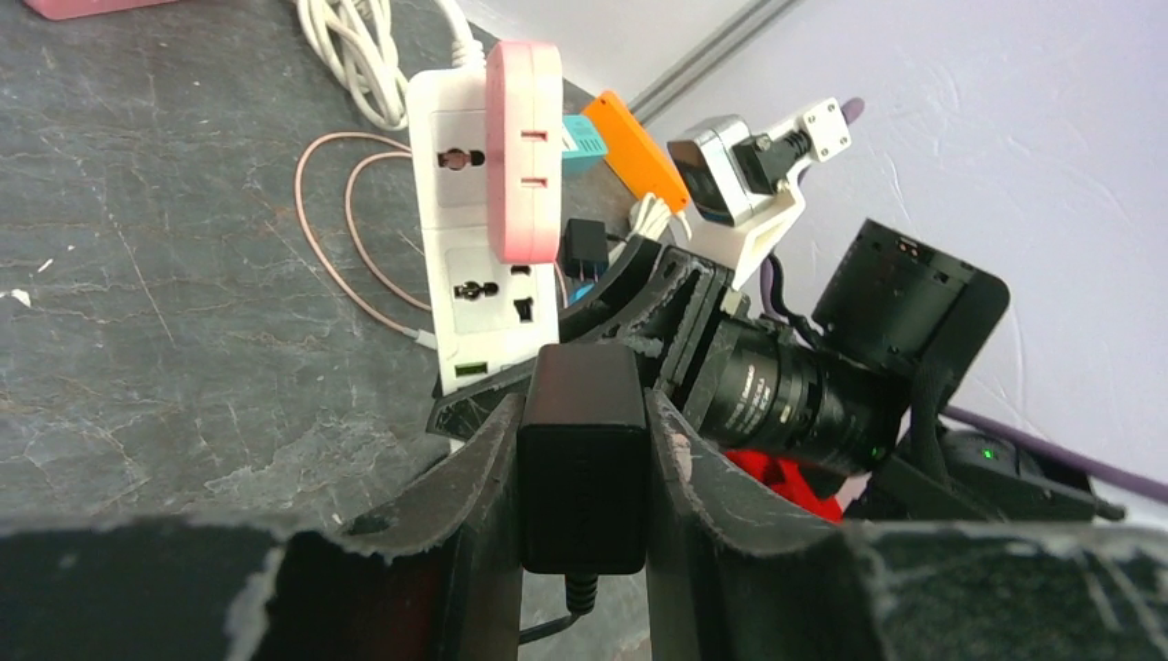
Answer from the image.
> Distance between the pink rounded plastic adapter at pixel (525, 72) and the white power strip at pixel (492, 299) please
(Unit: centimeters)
Around 9 cm
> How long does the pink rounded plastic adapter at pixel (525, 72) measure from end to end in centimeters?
Around 6 cm
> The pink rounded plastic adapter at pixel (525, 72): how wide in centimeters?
Around 2 cm
